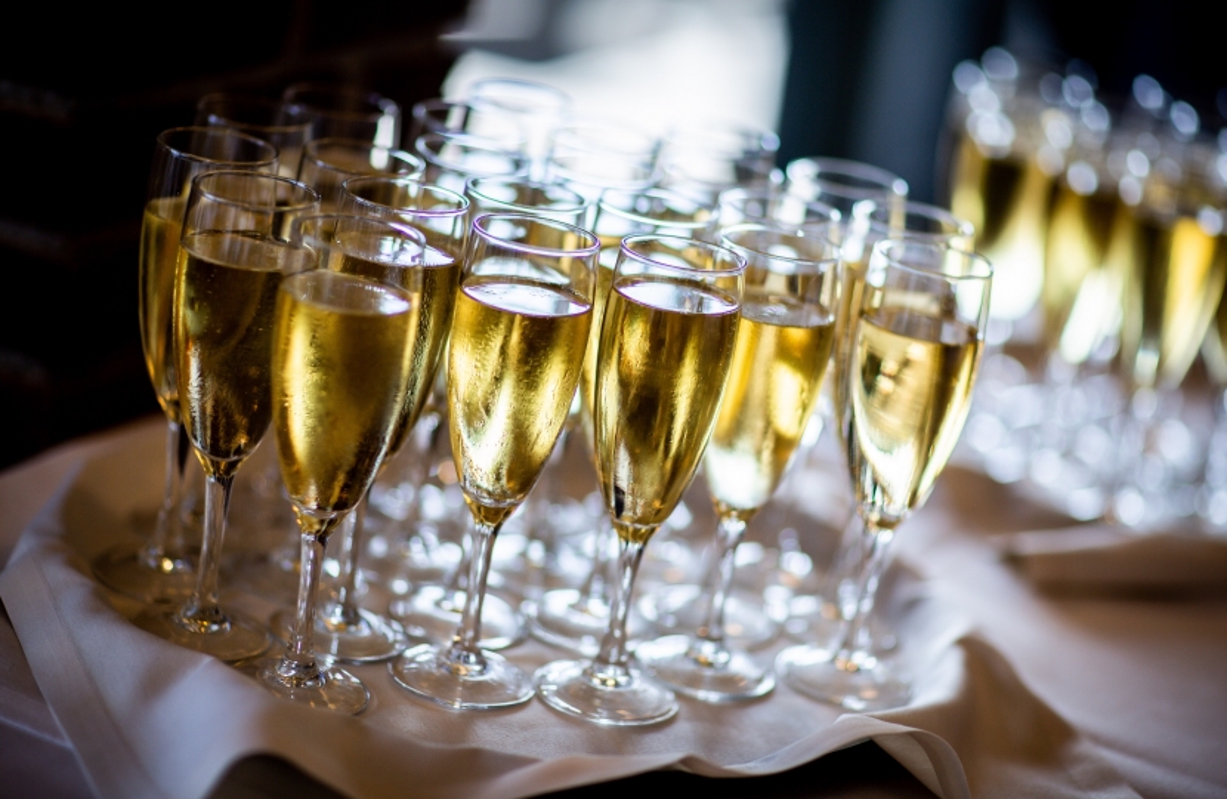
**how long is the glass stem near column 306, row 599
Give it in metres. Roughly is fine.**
0.06 m

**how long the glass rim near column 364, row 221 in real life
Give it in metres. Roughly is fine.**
0.05 m

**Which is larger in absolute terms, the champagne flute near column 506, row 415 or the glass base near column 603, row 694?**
the champagne flute

